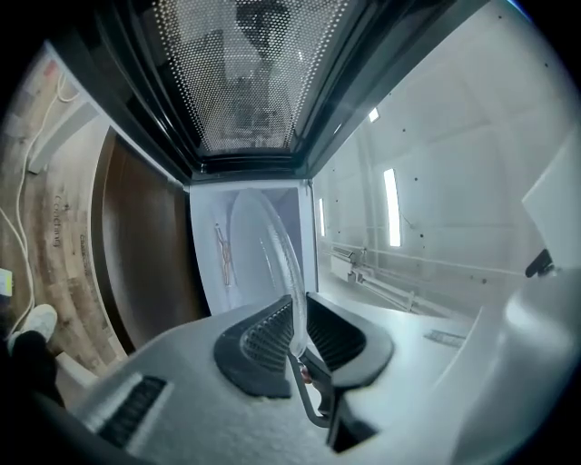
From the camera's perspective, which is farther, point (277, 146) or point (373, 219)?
point (373, 219)

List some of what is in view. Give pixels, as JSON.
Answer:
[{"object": "plate", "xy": [273, 244]}]

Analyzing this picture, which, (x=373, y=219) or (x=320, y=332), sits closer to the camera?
(x=320, y=332)

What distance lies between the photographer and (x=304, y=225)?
27.9cm

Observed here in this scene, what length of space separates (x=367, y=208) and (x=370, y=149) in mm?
1572

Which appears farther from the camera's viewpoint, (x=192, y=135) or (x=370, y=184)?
(x=370, y=184)

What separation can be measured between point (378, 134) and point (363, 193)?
1.582 metres

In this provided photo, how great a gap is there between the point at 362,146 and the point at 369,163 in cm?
58.1

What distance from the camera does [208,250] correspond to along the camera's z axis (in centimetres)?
24.1

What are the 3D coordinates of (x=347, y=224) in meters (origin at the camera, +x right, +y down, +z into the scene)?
(1.655, -0.204, 4.094)

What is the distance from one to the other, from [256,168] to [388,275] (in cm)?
321.6

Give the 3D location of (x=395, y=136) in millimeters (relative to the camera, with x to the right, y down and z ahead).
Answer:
(2261, -2117, 2276)

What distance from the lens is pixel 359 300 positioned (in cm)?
293.9

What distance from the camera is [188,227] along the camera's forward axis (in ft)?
0.770

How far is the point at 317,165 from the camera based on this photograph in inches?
8.46

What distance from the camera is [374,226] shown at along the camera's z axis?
3.096 m

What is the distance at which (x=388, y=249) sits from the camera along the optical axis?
275.4cm

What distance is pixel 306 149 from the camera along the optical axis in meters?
0.186
